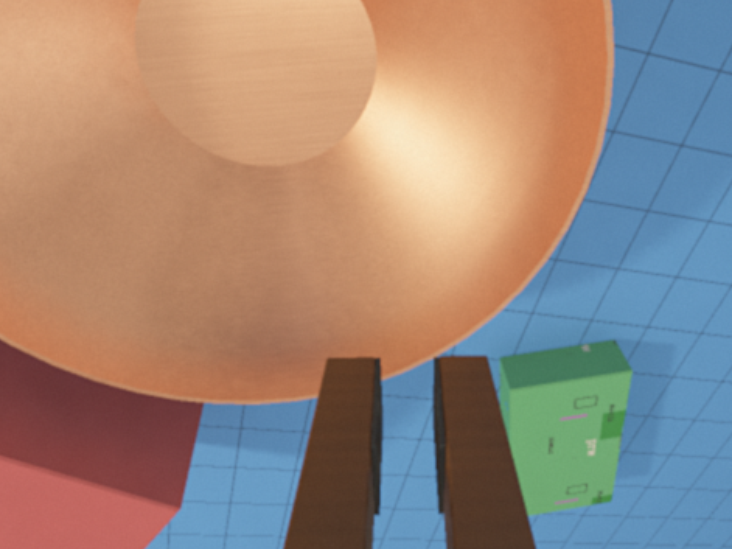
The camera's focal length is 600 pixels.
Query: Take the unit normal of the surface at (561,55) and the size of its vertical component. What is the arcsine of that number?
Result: About 32°.
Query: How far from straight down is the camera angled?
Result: About 37°.
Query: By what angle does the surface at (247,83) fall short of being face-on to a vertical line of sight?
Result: About 0°.
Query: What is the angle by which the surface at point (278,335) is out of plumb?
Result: About 38°.
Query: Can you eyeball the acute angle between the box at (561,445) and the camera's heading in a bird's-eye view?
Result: About 4°.
